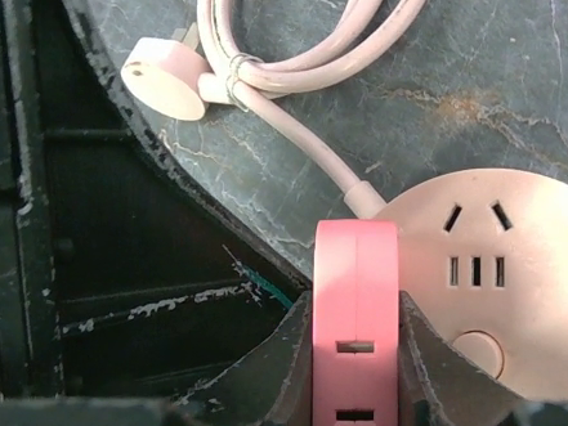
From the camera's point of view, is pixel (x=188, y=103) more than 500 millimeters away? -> no
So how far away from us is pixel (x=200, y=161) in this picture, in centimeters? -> Close to 25.8 centimeters.
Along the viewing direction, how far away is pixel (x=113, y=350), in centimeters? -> Estimated at 12.9 centimeters.
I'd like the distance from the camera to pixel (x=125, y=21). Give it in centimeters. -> Around 30.6 centimeters.
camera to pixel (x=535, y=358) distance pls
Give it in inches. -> Looks like 5.0 inches.
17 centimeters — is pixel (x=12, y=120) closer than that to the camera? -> yes
